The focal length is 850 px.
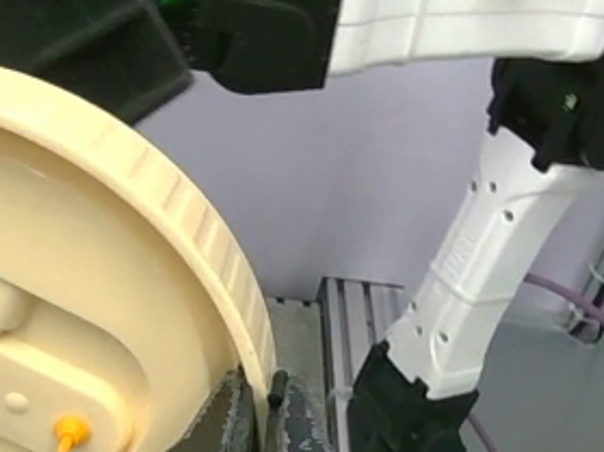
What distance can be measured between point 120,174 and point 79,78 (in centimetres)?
10.0

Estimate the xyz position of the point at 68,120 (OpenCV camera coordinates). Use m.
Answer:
(-0.035, -0.016, 0.127)

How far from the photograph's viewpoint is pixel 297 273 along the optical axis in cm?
95.1

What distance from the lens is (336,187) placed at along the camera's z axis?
2.919 feet

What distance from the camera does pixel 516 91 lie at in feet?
1.711

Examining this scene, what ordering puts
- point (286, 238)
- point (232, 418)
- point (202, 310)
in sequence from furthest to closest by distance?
1. point (286, 238)
2. point (202, 310)
3. point (232, 418)

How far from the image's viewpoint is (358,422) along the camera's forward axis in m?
0.672

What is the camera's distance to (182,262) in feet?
0.449

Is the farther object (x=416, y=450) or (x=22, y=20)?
(x=416, y=450)

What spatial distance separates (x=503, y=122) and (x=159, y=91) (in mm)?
349

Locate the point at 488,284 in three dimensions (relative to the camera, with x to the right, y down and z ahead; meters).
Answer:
(0.125, 0.040, 0.567)

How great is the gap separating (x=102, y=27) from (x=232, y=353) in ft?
0.359

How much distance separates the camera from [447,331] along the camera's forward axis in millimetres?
586

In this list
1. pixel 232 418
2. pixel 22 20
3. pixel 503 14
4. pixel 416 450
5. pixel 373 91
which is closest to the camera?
pixel 232 418

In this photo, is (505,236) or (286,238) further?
(286,238)

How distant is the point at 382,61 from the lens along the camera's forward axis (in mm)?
399

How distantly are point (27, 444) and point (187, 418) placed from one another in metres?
0.032

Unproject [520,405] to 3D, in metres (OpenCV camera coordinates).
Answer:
(0.219, 0.180, 0.837)

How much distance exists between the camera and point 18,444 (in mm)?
159

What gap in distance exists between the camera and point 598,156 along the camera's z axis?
0.503 meters

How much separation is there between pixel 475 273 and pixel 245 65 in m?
0.277

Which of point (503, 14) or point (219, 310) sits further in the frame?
point (503, 14)

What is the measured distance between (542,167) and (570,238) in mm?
425
